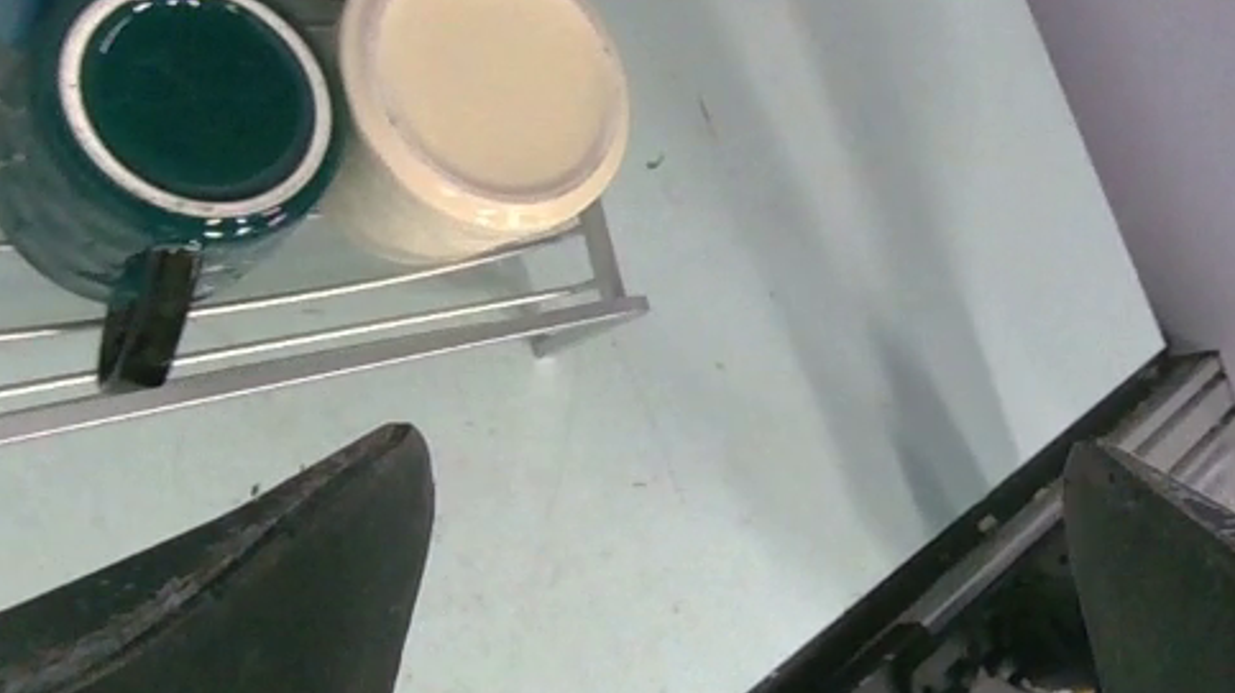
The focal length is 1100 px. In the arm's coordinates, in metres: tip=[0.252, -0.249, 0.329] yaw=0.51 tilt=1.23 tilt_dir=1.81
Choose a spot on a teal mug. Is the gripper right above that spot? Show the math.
Teal mug: at (190, 113)
Spot straight below the gripper: (214, 567)
Error right in the picture ≈ -0.046 m
Error up in the picture ≈ 0.115 m
Picture right, in the arm's axes = (cos(yaw), sin(yaw)) = (cos(0.51), sin(0.51)) = (0.873, 0.488)
Picture up, in the arm's axes = (-sin(yaw), cos(yaw)) = (-0.488, 0.873)
Move = error right · picture right + error up · picture up = -0.046 · (0.873, 0.488) + 0.115 · (-0.488, 0.873) = (-0.096, 0.078) m
New position = tip + move = (0.252, -0.249) + (-0.096, 0.078) = (0.156, -0.171) m
Distance to move = √((-0.096)² + 0.078²) = 0.124 m
Lined up (within 0.02 m)? 0.124 ≥ 0.02, so no
